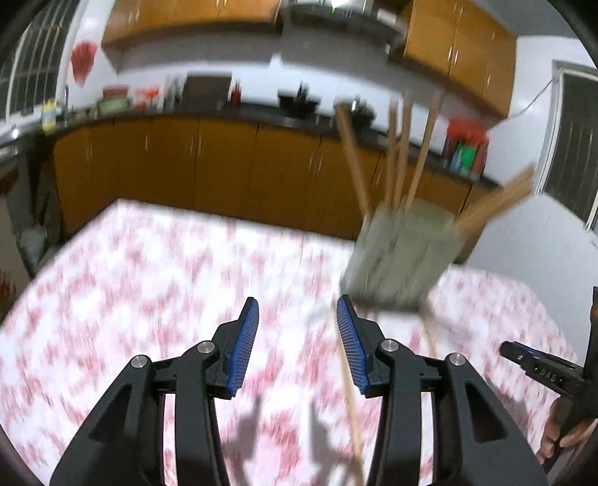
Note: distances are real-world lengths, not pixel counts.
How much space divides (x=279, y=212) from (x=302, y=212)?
146 millimetres

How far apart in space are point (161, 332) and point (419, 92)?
2191 mm

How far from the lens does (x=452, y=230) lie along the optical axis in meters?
0.240

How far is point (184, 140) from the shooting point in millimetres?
1226

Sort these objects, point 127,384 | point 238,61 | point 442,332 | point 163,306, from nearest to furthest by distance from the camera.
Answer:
point 127,384, point 163,306, point 442,332, point 238,61

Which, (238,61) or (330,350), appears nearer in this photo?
(330,350)

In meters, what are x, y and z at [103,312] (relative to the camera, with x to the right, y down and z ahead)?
(-0.226, 0.081, 0.190)

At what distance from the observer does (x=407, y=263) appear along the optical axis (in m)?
0.259

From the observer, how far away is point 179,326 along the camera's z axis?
0.706 feet

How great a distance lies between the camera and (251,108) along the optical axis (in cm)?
156.9

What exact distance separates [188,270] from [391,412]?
29.8 cm

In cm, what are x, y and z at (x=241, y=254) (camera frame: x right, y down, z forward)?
(-8.6, 1.7, 34.4)

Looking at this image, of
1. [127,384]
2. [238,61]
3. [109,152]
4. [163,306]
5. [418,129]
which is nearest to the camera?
[127,384]

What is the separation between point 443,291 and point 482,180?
189.9 centimetres

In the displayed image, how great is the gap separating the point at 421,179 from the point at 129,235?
1.556m

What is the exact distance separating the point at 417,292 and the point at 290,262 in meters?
0.193

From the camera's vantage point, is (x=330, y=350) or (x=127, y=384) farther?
(x=330, y=350)

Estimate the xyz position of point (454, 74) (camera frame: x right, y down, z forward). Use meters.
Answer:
(1.130, -1.230, 1.059)

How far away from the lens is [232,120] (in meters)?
1.182

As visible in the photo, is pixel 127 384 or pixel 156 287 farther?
pixel 156 287

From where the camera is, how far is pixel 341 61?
138.9 centimetres

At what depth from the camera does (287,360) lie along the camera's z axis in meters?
0.217

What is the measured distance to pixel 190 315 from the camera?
231mm
